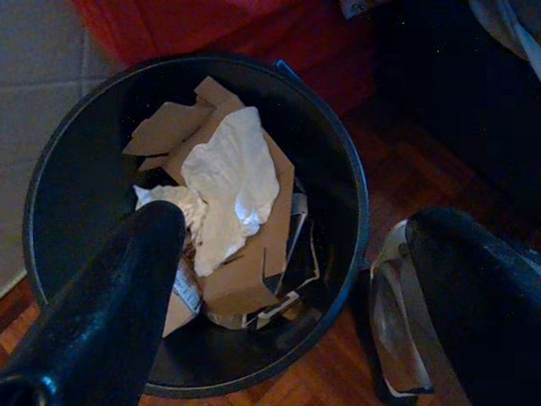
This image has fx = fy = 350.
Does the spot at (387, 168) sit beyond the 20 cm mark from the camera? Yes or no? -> yes
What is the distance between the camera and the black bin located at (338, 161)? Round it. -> It's roughly 27 cm from the lens.
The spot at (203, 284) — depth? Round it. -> I'd estimate 34 cm.
